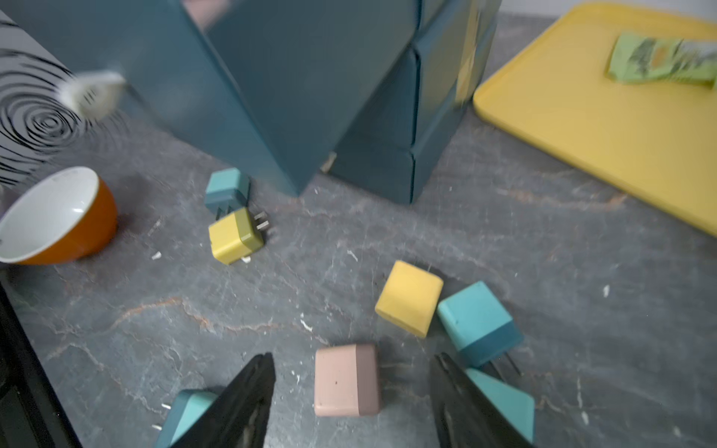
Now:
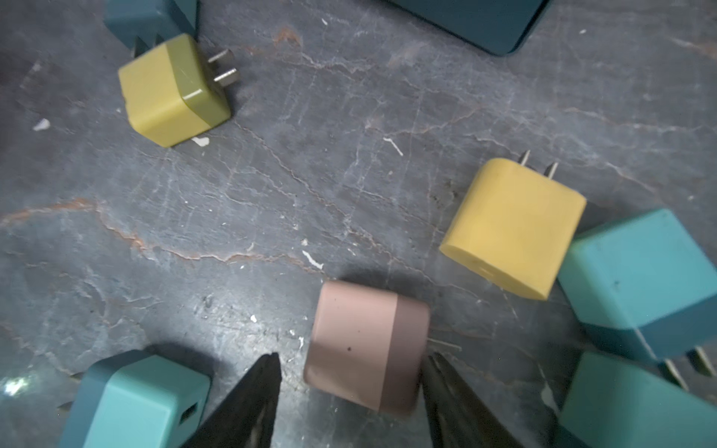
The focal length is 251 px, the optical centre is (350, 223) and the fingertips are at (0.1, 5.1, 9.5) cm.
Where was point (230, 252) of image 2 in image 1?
[258, 324]
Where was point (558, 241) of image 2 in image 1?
[428, 303]
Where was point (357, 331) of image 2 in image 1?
[338, 372]
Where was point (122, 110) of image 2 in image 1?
[204, 245]
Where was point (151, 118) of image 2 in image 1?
[223, 250]
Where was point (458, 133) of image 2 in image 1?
[388, 246]
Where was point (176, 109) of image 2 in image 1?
[236, 245]
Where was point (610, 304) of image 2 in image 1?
[457, 335]
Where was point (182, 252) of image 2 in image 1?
[230, 326]
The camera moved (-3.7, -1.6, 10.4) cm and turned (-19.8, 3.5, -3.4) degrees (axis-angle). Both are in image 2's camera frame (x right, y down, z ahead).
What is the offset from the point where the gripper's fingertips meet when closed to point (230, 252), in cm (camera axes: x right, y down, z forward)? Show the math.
Same point in image 1: (258, 324)
Lens distortion: small, but non-square pixels can throw off triangulation
Depth by eye ≈ 13.9 cm
Right of the camera = (x - centre x) × depth / focal length = (230 - 350) × 13.9 / 251 = -6.6 cm
Down from the camera = (y - centre y) × depth / focal length = (252 - 223) × 13.9 / 251 = 1.6 cm
Offset = (right, down, depth) - fingertips = (-6.6, 1.6, 13.9) - (0.1, 5.1, 9.5) = (-6.7, -3.5, 4.4) cm
Between the fingers? no
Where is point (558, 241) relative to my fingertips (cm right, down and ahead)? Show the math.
Same point in image 1: (428, 303)
Lens distortion: small
With the camera's turn undone = (428, 303) rotated by (19.8, -3.5, 3.4) degrees = (406, 217)
Disparity in x = 406 - 558 = -152 px
Pixels from centre = 406 - 350 = 56 px
Depth = (focal length × move right - pixels from centre × move ahead) / disparity = (251 × (-3.7) - 56 × 10.4) / (-152) = (-928.7 - 582.4) / (-152) = -1511.1 / (-152) = 9.9 cm
Right of the camera = (x - centre x) × depth / focal length = (558 - 350) × 9.9 / 251 = 8.2 cm
Down from the camera = (y - centre y) × depth / focal length = (241 - 223) × 9.9 / 251 = 0.7 cm
Offset = (right, down, depth) - fingertips = (8.2, 0.7, 9.9) - (0.1, 5.1, 9.5) = (8.1, -4.4, 0.4) cm
Between the fingers? no
